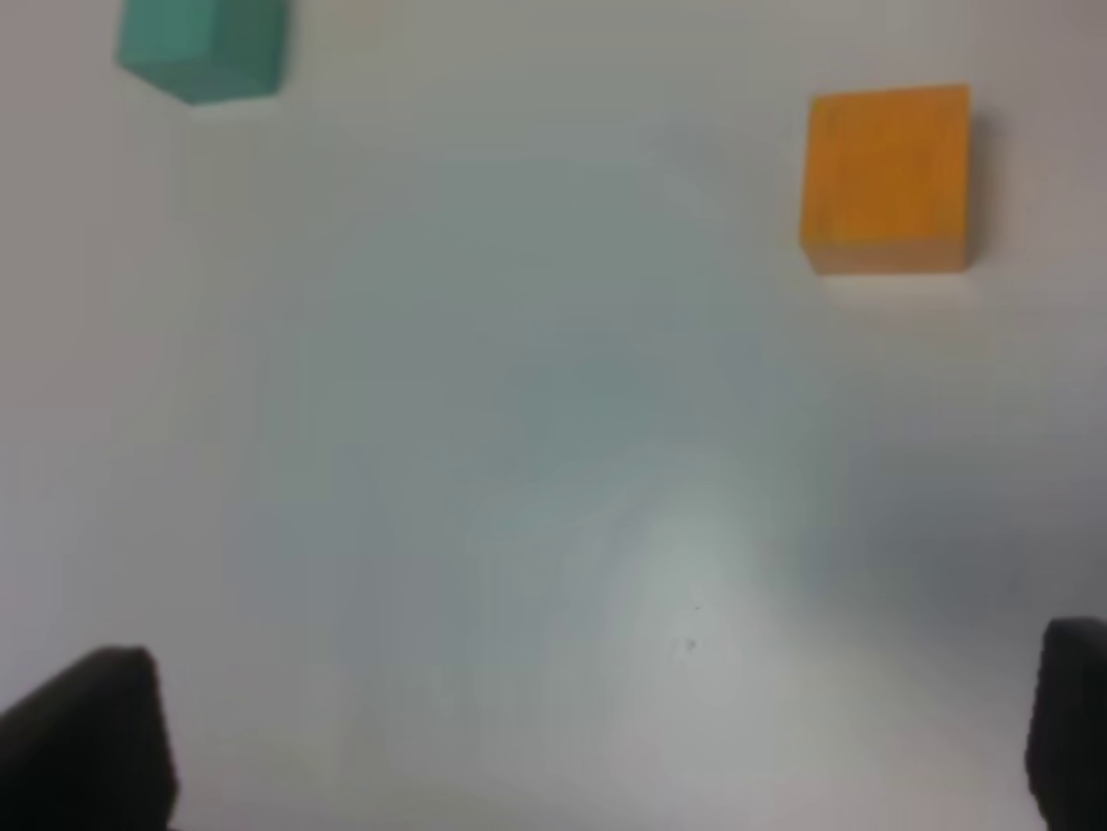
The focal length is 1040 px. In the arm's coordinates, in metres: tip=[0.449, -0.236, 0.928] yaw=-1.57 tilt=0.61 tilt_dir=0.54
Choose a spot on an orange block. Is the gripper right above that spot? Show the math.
Orange block: pixel (886, 191)
Where the gripper would land: (793, 606)
Gap right in the picture ≈ 0.032 m
Gap up in the picture ≈ 0.108 m
Picture right, in the arm's axes = (cos(yaw), sin(yaw)) = (cos(-1.57), sin(-1.57)) = (0.001, -1.000)
Picture up, in the arm's axes = (-sin(yaw), cos(yaw)) = (1.000, 0.001)
Move = gap right × picture right + gap up × picture up = 0.032 × (0.001, -1.000) + 0.108 × (1.000, 0.001) = (0.108, -0.032) m
New position = tip + move = (0.449, -0.236) + (0.108, -0.032) = (0.557, -0.268) m
Distance to move = √(0.108² + (-0.032)²) = 0.113 m
Lined up (within 0.02 m)? 0.113 ≥ 0.02, so no
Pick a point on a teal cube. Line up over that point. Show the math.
Teal cube: pixel (201, 51)
Where the gripper would land: (793, 606)
Gap right in the picture ≈ -0.182 m
Gap up in the picture ≈ 0.182 m
Picture right, in the arm's axes = (cos(yaw), sin(yaw)) = (cos(-1.57), sin(-1.57)) = (0.001, -1.000)
Picture up, in the arm's axes = (-sin(yaw), cos(yaw)) = (1.000, 0.001)
Move = gap right × picture right + gap up × picture up = -0.182 × (0.001, -1.000) + 0.182 × (1.000, 0.001) = (0.182, 0.182) m
New position = tip + move = (0.449, -0.236) + (0.182, 0.182) = (0.631, -0.054) m
Distance to move = √(0.182² + 0.182²) = 0.257 m
Lined up before moving (within 0.02 m)? 0.257 ≥ 0.02, so no
